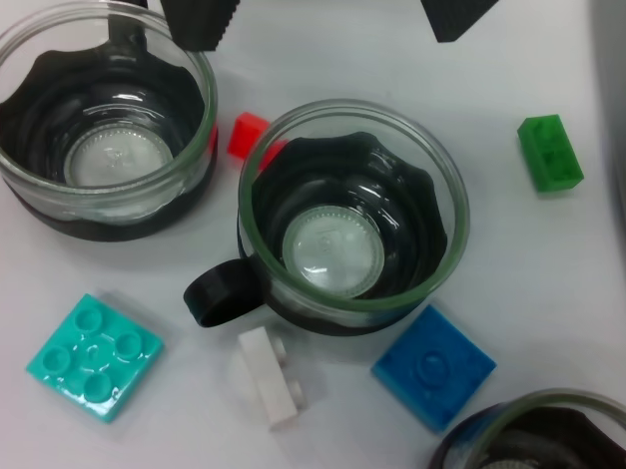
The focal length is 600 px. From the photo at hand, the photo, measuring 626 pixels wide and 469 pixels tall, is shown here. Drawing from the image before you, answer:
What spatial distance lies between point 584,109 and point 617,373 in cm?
11.8

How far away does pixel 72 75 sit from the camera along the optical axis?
0.221 meters

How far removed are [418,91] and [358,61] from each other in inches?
1.17

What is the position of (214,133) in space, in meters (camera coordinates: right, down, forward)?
(-0.034, -0.035, 0.211)

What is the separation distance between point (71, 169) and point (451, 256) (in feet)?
0.472

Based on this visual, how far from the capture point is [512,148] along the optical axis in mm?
260

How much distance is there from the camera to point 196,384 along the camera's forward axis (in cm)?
20.6

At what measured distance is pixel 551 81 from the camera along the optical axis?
0.911 feet

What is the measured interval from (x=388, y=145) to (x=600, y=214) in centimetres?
9.9

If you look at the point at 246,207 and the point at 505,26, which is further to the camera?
the point at 505,26

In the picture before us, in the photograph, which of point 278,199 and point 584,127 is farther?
point 584,127

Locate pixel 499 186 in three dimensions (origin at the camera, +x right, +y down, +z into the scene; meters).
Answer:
(0.078, -0.020, 0.252)

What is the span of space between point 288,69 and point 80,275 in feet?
0.398

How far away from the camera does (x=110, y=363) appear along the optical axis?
198mm

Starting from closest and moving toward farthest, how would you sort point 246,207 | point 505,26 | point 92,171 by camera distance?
1. point 246,207
2. point 92,171
3. point 505,26

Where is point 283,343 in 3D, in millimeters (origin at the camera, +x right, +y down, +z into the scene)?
(-11, 39, 216)

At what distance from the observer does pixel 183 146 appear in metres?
0.234

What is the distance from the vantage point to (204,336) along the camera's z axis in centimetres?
21.3

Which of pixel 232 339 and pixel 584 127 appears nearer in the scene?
pixel 232 339

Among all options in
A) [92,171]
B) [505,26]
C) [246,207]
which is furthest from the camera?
[505,26]

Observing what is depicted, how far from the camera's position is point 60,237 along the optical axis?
22.1cm

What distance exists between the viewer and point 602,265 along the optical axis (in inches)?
9.55

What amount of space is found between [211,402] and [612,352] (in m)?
0.150
